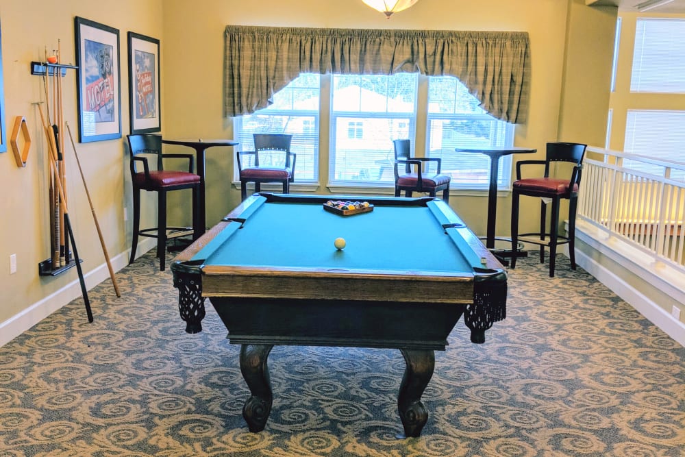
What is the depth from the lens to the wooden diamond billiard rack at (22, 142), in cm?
388.5
